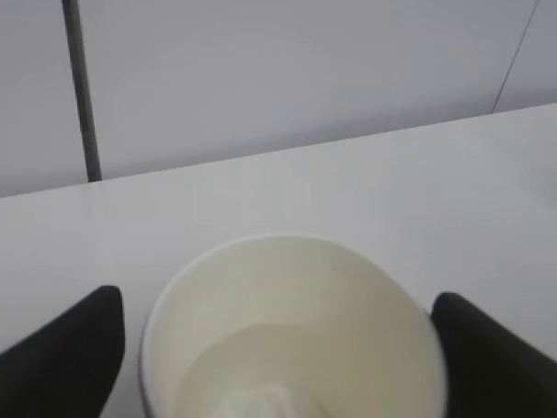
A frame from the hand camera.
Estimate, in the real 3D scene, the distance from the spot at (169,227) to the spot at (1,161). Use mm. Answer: 106 mm.
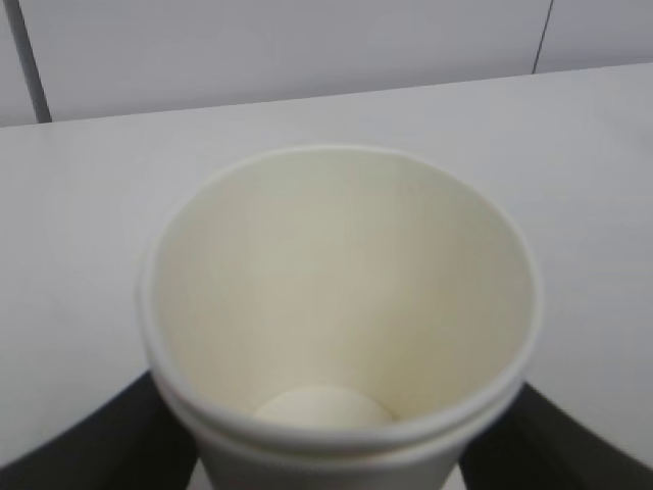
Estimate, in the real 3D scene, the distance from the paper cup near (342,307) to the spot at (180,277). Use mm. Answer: 52 mm.
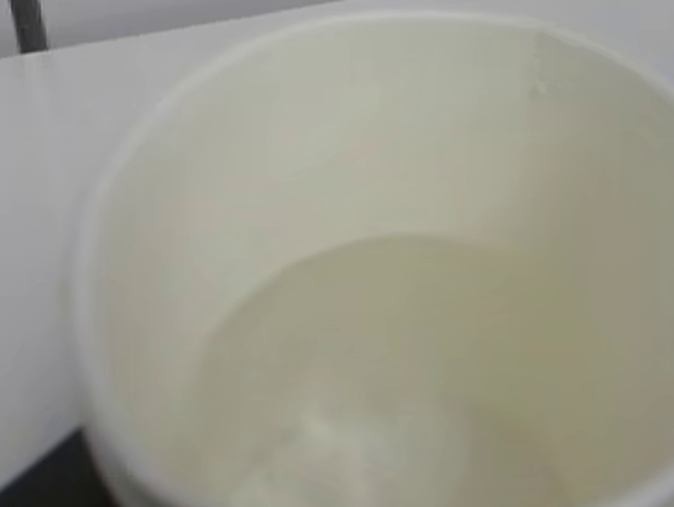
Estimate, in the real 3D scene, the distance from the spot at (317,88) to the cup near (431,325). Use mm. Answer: 47 mm.
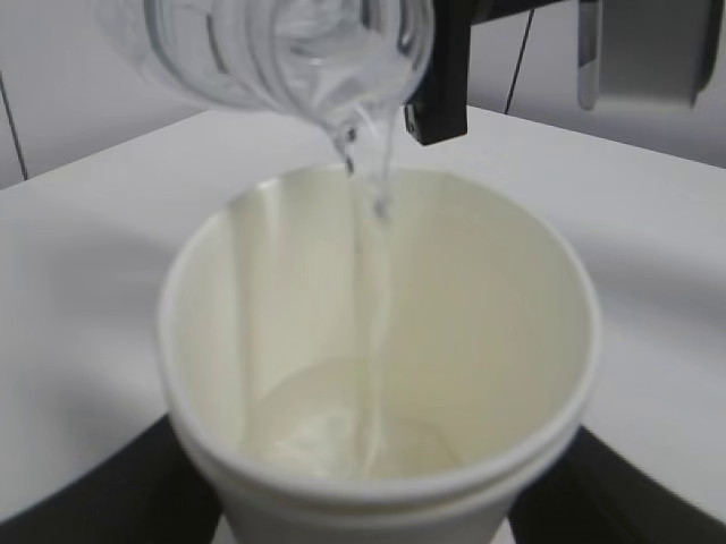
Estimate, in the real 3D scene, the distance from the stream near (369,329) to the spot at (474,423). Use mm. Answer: 34 mm.
